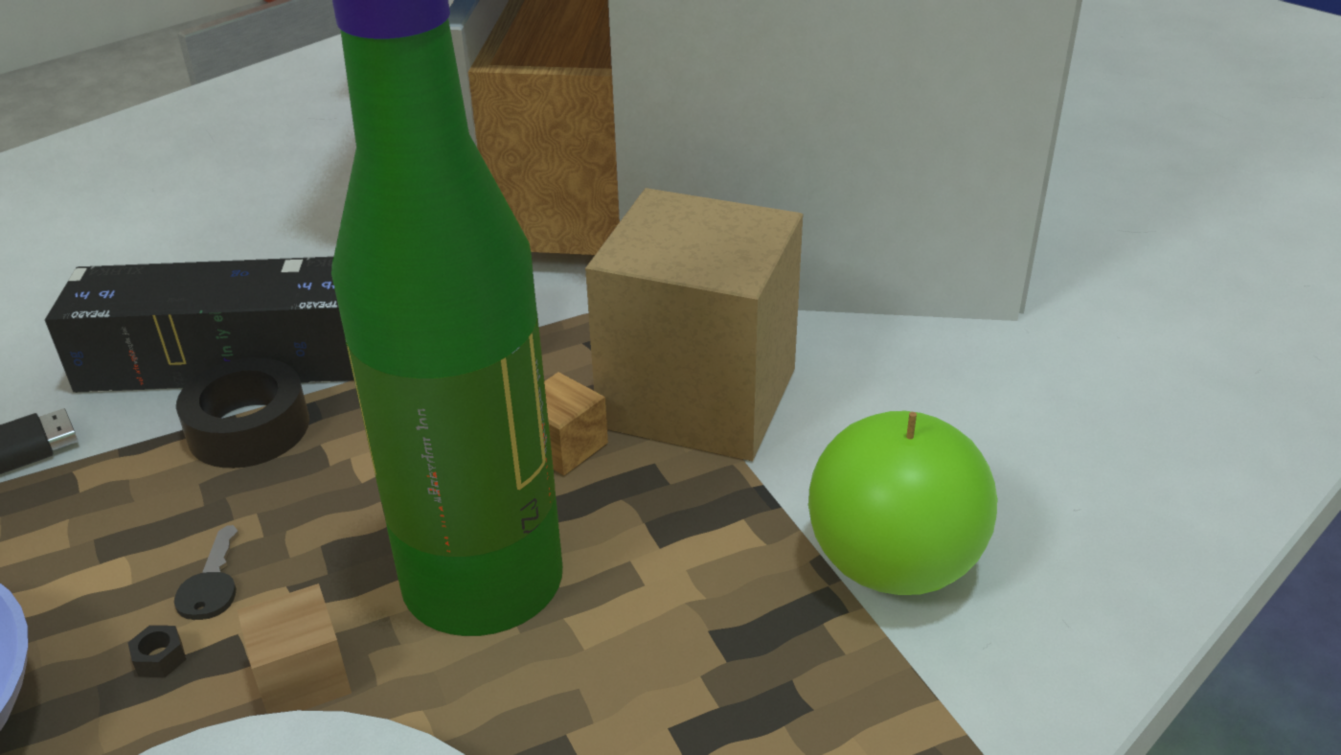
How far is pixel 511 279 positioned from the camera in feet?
1.211

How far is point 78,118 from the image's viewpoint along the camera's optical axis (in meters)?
2.908

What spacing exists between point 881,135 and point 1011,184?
6.1 cm

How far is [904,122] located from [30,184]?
0.494m

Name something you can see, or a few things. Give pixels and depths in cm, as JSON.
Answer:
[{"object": "bottle", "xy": [443, 333], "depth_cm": 36.3}]

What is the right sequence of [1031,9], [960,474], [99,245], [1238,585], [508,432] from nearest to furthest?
[508,432], [960,474], [1238,585], [1031,9], [99,245]

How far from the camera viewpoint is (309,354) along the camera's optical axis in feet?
1.802

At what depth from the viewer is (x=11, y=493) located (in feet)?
1.659

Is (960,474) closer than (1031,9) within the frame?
Yes

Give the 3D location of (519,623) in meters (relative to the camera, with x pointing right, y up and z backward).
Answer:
(-0.054, -0.087, -0.446)

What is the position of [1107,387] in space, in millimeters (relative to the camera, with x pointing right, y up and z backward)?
(190, -4, -547)

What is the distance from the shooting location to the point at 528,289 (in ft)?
1.249

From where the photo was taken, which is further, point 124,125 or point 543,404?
point 124,125

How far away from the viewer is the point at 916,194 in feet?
1.816

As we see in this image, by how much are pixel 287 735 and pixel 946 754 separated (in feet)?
0.683

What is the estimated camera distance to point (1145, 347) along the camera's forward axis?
57.0cm

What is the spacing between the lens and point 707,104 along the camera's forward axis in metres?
0.538

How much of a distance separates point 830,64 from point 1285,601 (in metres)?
1.450
